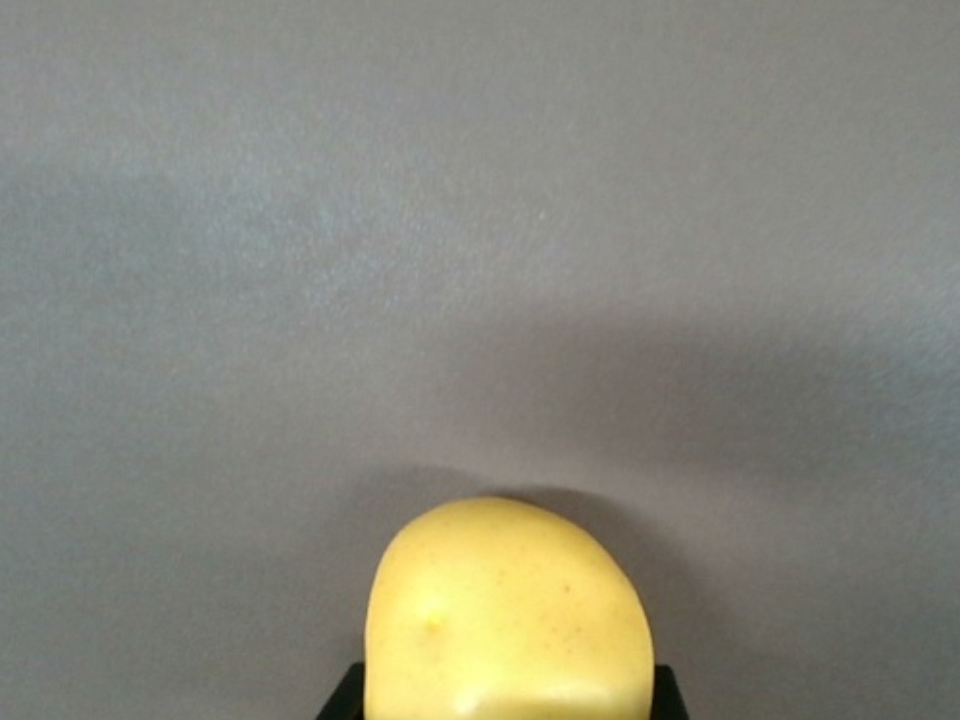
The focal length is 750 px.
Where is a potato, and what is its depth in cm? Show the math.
Location: (506, 632)
Edges: (363, 700), (648, 709)
Size in the image = √((648 - 363)² + (709 - 700)²) = 285 px
Real size ≈ 5.2 cm
Distance from the camera = focal length · real size / size in the image = 750 · 5.2 / 285 = 13.7 cm
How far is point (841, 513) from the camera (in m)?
0.149
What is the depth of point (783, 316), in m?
0.143
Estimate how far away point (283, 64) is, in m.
0.141
